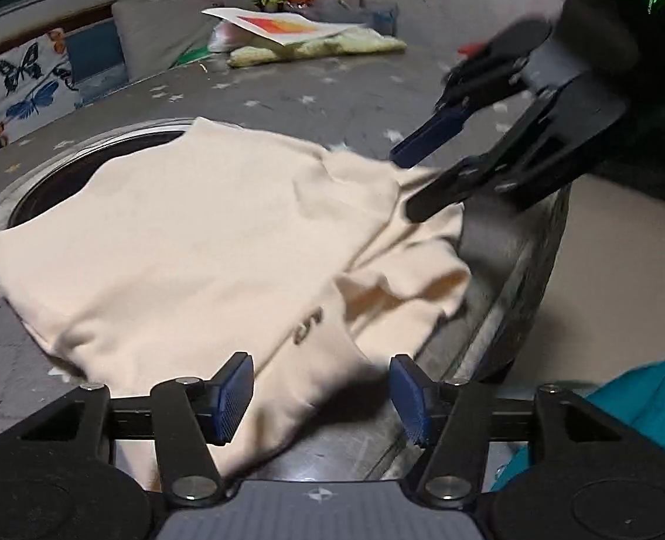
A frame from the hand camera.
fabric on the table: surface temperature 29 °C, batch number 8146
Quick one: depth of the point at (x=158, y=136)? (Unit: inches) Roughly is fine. The point at (x=158, y=136) is at a depth of 18 inches.
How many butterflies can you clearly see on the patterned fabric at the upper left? You can clearly see two butterflies.
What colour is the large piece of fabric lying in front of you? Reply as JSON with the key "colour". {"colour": "cream"}
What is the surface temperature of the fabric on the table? 29 °C
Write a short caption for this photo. Robot grippers handling fabric on a table
